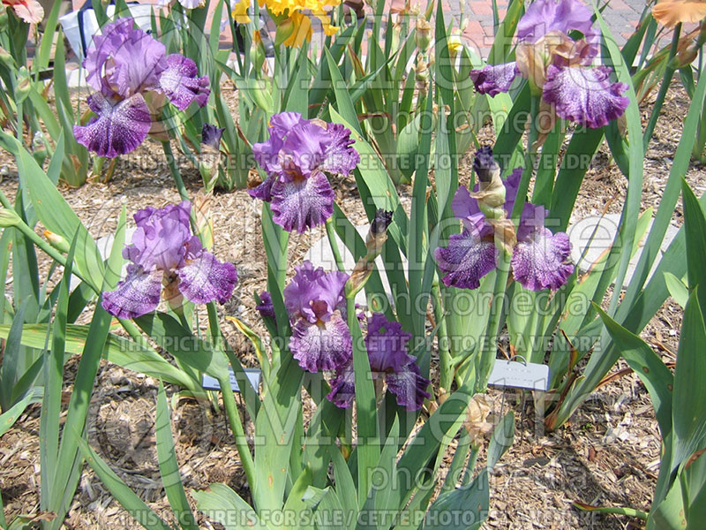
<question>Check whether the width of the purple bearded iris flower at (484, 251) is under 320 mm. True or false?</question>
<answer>true</answer>
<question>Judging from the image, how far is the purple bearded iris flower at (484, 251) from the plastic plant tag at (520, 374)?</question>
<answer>230 mm or so.</answer>
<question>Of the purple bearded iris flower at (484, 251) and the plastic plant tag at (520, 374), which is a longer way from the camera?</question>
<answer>It would be the plastic plant tag.</answer>
